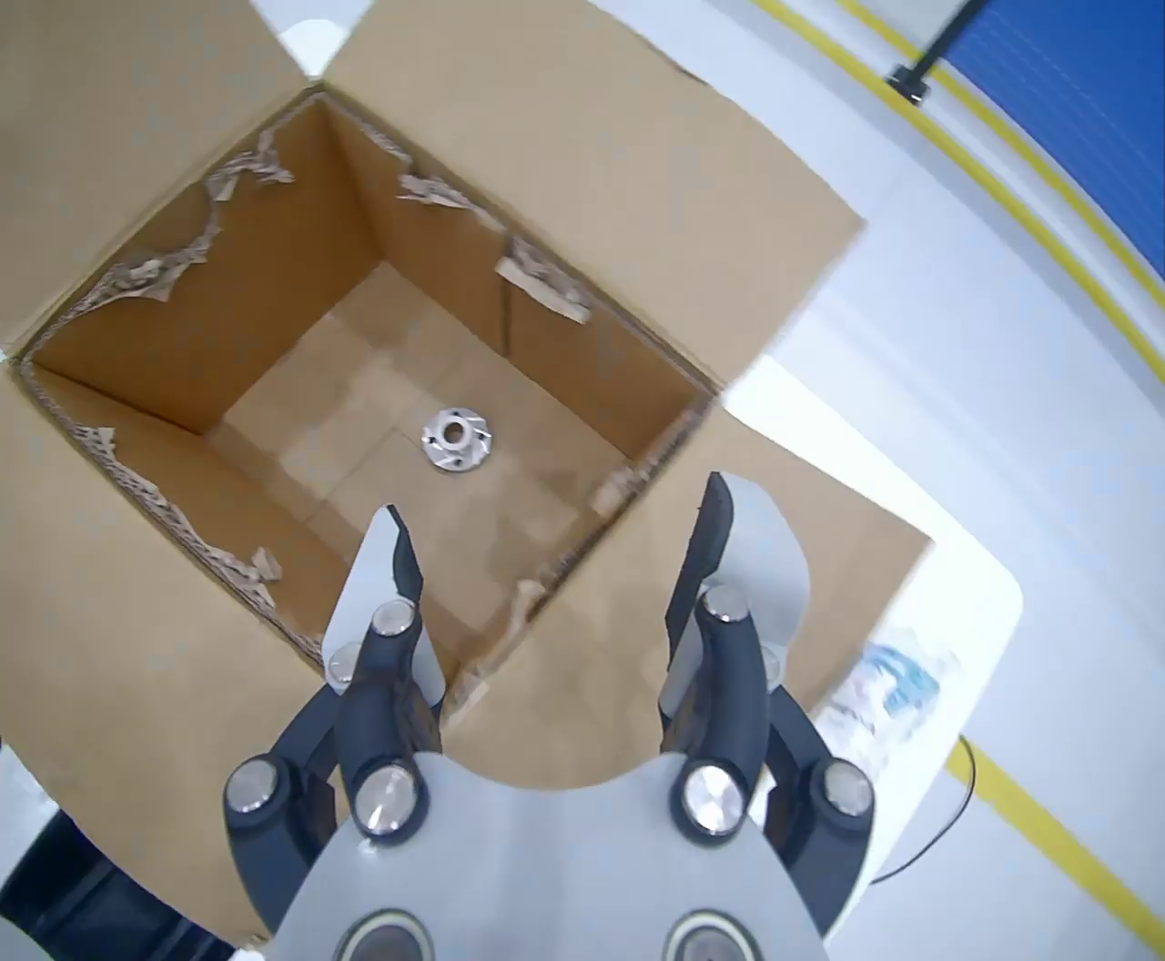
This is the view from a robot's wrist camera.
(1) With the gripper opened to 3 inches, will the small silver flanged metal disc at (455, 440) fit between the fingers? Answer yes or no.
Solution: Yes
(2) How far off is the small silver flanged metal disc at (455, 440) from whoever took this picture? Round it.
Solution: 15 inches
